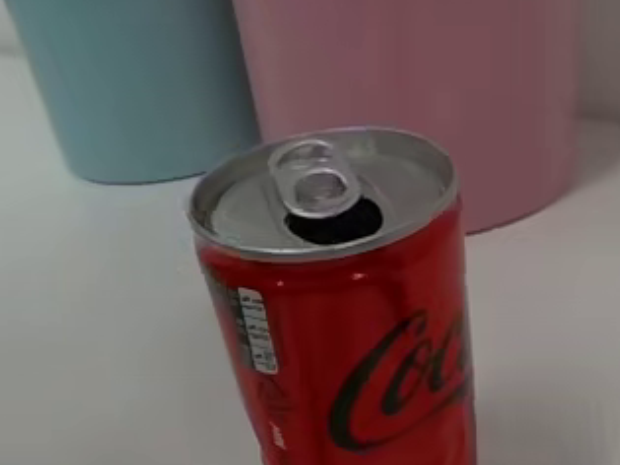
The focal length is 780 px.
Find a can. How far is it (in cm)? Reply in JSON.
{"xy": [347, 371], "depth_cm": 14.3}
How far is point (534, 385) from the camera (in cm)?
24.6
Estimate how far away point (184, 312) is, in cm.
31.1
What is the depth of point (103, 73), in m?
0.389
